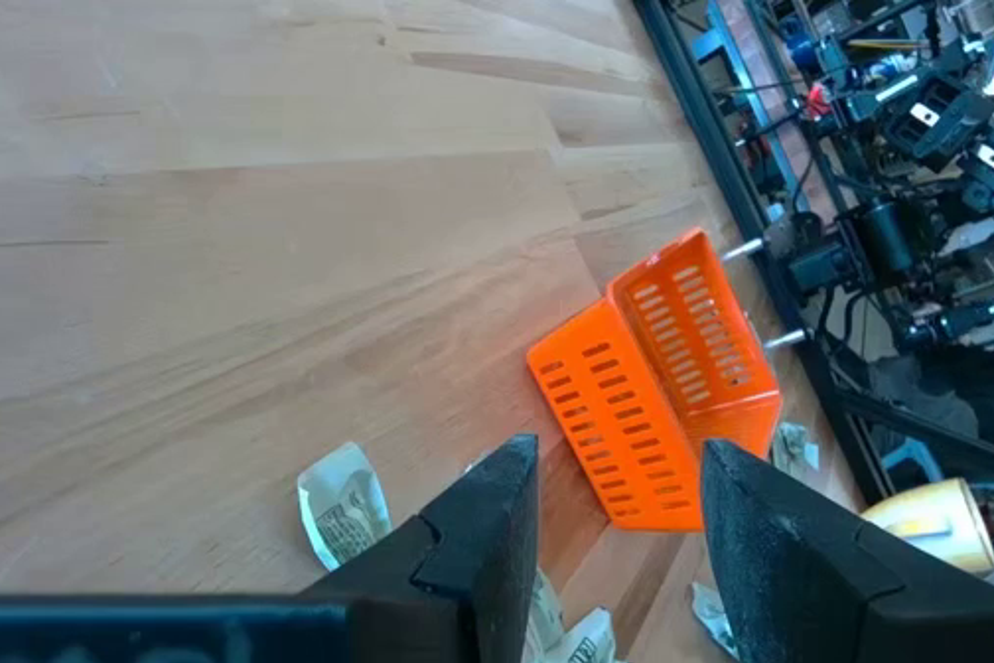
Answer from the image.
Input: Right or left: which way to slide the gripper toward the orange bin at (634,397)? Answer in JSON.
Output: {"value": "right"}
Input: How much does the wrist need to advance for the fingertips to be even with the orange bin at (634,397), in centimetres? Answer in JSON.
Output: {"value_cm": 13}
